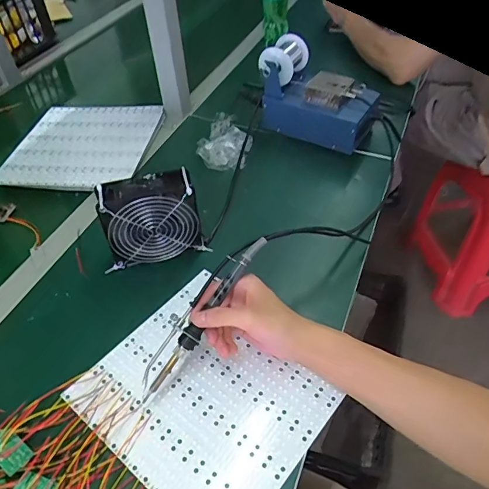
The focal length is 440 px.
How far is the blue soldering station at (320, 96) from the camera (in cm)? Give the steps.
Opposite edges: (258, 58), (366, 135)
Physical size ≈ 22.7 cm
Apparent size = √((366 - 258)² + (135 - 58)²) = 133 px
Depth = focal length · physical size / apparent size = 440 · 22.7 / 133 = 75.1 cm
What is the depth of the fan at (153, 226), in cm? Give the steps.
Opposite edges: (102, 228), (197, 208)
Physical size ≈ 12.7 cm
Apparent size = √((197 - 102)² + (228 - 208)²) = 97 px
Depth = focal length · physical size / apparent size = 440 · 12.7 / 97 = 57.6 cm
